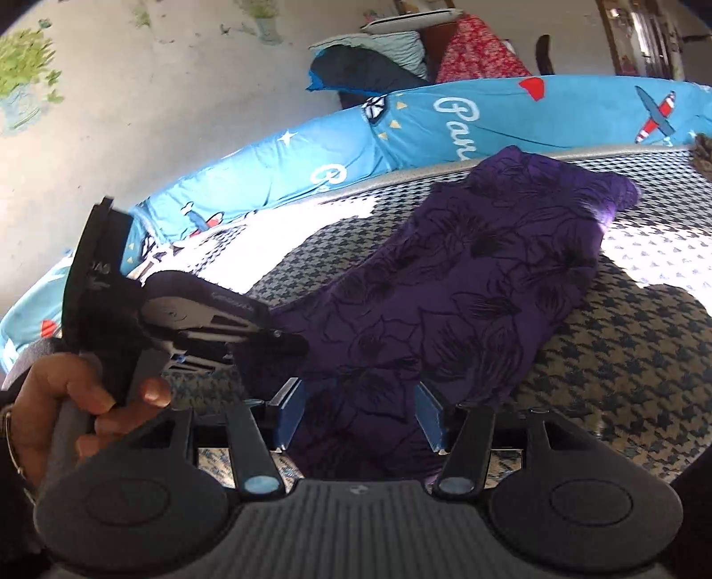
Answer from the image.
estimated 3D distance, the houndstooth cover at (623, 356) to the pale wall at (134, 112): 135.3 cm
which farther the point at (554, 307) vs the houndstooth cover at (623, 356): the point at (554, 307)
straight-line distance the point at (554, 307) to the point at (177, 321): 26.3 cm
